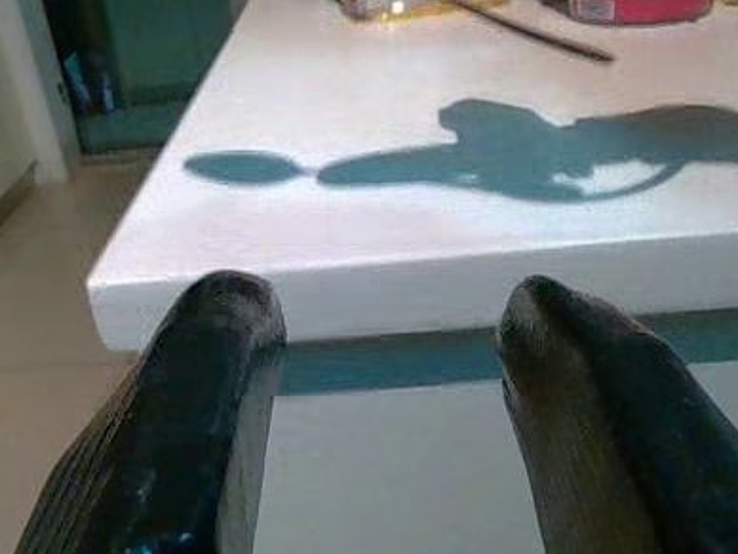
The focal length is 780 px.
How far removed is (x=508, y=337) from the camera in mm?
102

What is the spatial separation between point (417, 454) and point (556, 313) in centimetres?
29.8

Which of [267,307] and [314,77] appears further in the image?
[314,77]

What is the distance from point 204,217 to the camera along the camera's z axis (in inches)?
13.67

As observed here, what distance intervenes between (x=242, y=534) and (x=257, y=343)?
0.020 m

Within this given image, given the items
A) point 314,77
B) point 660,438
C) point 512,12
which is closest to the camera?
point 660,438

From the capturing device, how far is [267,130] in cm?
44.2

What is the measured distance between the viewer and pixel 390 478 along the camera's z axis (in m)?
0.382

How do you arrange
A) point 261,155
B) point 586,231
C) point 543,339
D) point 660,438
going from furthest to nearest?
point 261,155 → point 586,231 → point 543,339 → point 660,438

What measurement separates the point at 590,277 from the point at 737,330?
0.266 feet

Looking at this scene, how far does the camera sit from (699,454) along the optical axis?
6.5 centimetres

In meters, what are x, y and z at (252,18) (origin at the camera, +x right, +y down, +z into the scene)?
(-0.112, -0.246, 0.718)

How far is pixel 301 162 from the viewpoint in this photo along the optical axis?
0.394 m

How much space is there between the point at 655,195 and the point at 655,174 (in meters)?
0.021

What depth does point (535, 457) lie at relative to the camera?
91 millimetres

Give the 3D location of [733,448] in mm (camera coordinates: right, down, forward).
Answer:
(31, 14, 67)

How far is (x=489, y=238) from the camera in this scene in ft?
1.013

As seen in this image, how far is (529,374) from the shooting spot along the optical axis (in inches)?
3.63

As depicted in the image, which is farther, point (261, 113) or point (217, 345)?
point (261, 113)

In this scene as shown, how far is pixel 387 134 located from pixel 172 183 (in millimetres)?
119

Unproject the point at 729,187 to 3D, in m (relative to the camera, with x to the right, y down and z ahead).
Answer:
(0.151, -0.038, 0.330)

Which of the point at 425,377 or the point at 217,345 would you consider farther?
the point at 425,377
